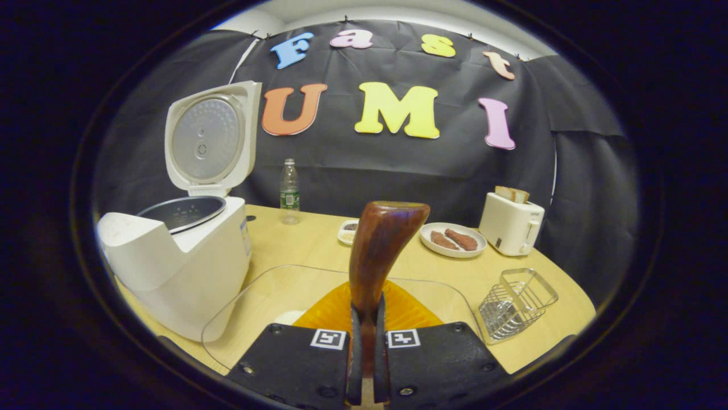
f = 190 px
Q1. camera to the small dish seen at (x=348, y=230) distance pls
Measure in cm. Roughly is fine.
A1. 52 centimeters

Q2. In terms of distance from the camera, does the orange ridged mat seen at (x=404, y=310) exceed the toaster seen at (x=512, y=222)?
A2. no

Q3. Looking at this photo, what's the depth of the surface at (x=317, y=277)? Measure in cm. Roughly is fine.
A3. 31 centimeters

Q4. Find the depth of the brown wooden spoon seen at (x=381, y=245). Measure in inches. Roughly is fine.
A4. 3 inches

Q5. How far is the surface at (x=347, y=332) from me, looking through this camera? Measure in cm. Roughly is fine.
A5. 7 centimeters

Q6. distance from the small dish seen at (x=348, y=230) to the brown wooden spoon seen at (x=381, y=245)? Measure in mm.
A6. 446 millimeters

